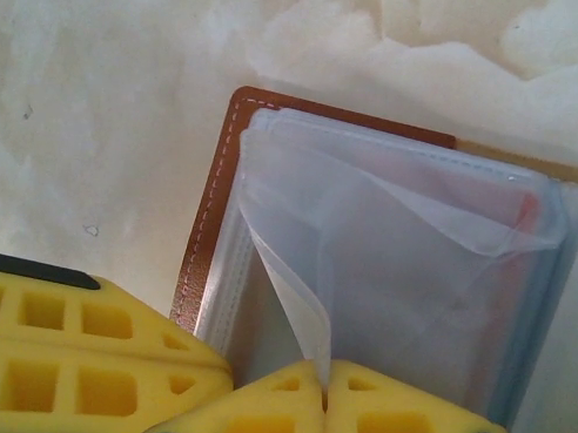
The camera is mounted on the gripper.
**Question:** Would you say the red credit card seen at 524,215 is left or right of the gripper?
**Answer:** right

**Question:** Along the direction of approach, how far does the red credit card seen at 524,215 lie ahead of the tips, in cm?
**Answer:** 1.0 cm

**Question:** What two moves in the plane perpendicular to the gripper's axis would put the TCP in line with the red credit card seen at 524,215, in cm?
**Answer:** 3.9 cm right; 3.3 cm up

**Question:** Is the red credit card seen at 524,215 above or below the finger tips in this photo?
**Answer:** above

